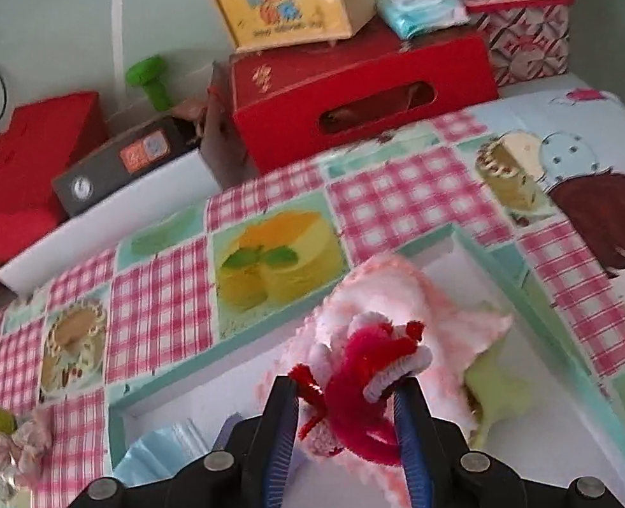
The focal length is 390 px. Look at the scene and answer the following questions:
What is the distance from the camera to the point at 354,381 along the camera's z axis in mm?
109

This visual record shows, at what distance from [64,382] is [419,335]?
0.377 metres

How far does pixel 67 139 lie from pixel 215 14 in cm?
31.5

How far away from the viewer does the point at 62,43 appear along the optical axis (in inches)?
20.75

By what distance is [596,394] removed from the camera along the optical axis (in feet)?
0.528

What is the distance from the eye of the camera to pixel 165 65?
0.614m

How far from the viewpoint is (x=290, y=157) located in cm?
47.1

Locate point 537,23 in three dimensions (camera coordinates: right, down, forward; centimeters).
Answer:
(32.3, -35.4, 43.9)

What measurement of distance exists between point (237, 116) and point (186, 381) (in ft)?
1.022

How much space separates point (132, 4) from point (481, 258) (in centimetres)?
66.5

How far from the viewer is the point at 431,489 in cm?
6.6

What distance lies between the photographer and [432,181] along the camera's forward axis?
12.83 inches

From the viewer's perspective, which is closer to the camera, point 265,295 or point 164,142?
point 265,295

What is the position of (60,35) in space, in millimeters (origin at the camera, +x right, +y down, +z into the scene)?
(-458, -400, 515)

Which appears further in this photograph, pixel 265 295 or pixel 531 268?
pixel 265 295

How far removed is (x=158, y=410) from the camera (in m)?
0.272

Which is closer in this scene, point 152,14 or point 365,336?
point 365,336

